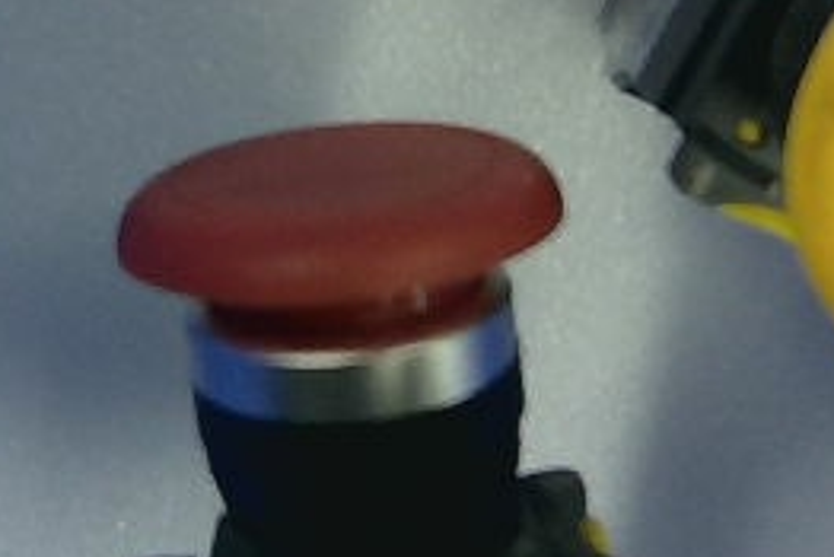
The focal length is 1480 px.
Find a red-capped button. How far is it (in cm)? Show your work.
Position in the image: (380, 224)
Endpoints: (118, 247), (560, 215)
Size in pixels = sqrt((560 - 118)^2 + (247 - 215)^2) = 443 px
Actual size ≈ 4.0 cm
Depth = focal length * actual size / size in pixels = 1480 * 4.0 / 443 = 13.4 cm
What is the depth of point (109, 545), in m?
0.196
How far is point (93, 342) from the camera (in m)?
0.188
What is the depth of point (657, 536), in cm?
19.4
